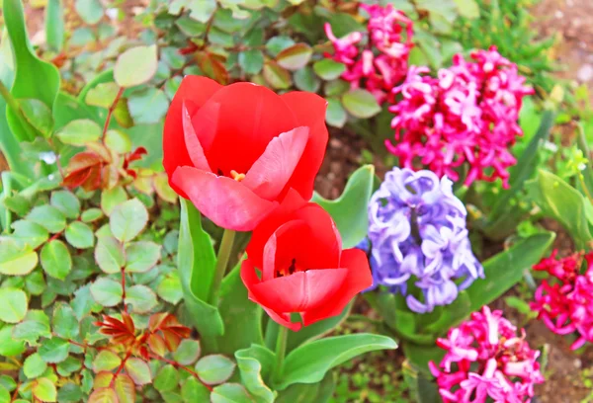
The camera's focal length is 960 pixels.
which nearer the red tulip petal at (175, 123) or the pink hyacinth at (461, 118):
the red tulip petal
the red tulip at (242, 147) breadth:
7.6 cm
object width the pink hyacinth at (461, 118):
9.5 cm
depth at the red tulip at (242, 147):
47.2 cm
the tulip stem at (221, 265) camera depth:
52.5 cm
